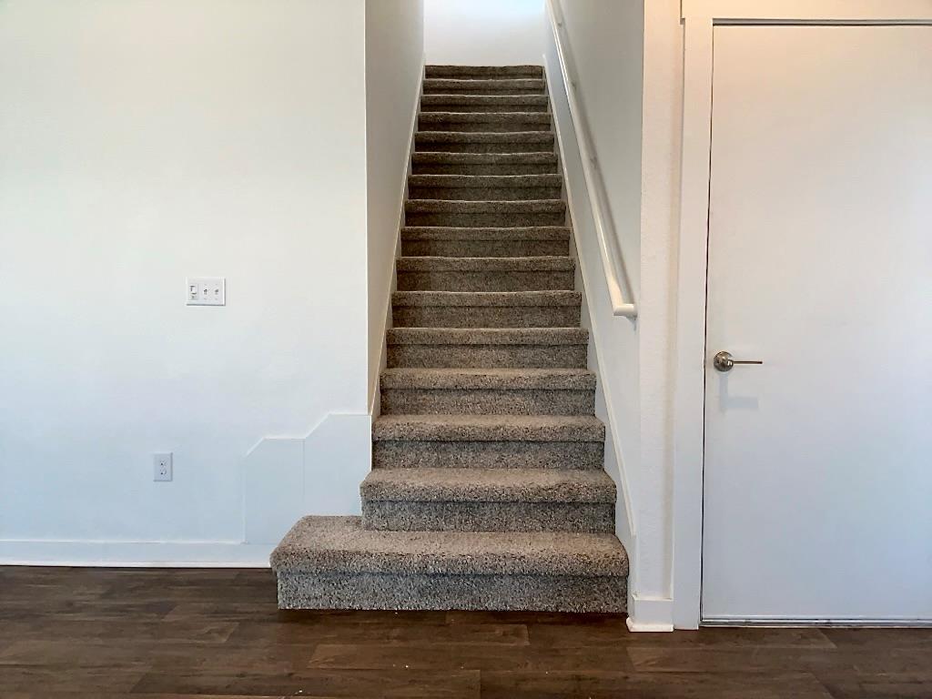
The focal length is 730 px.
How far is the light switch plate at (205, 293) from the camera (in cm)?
299.9
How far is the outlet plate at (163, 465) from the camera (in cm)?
304.4
